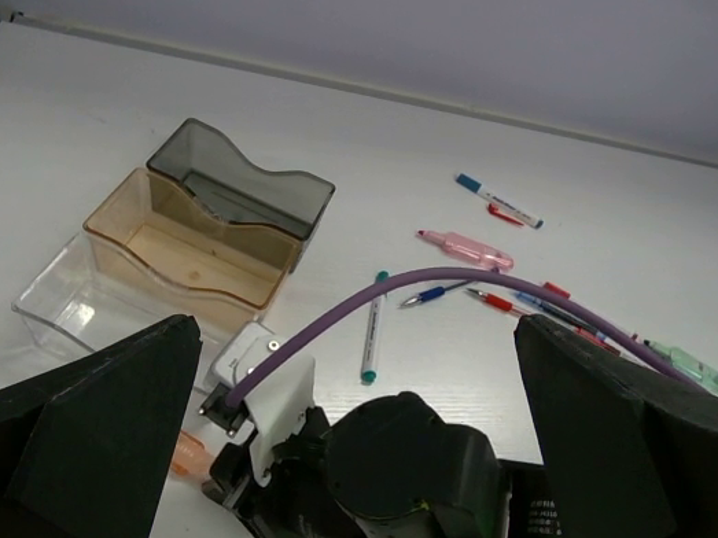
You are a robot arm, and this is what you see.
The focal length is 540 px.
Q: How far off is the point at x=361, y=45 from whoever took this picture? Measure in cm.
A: 70.9 centimetres, roughly.
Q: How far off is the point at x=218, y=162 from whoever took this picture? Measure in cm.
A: 55.1 centimetres, roughly.
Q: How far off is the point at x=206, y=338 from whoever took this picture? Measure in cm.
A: 46.9 centimetres, roughly.
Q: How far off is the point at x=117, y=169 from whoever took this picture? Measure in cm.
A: 54.1 centimetres, roughly.
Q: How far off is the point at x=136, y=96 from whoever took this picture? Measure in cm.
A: 60.4 centimetres, roughly.
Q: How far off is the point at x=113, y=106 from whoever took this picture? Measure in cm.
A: 58.6 centimetres, roughly.
